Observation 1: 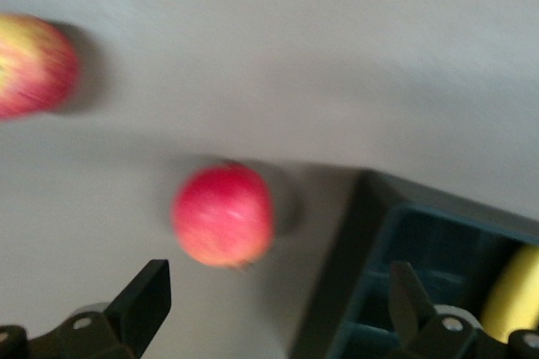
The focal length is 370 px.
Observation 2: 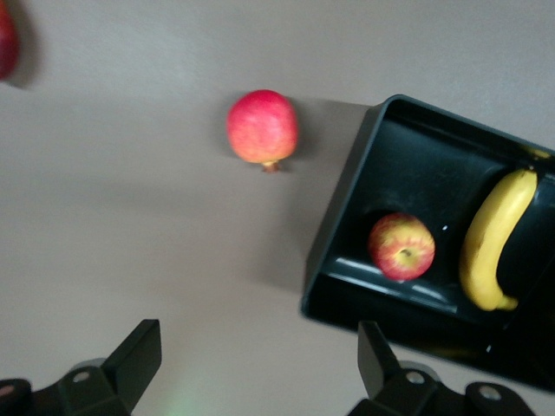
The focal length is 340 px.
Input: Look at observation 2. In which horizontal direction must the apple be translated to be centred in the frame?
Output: Left
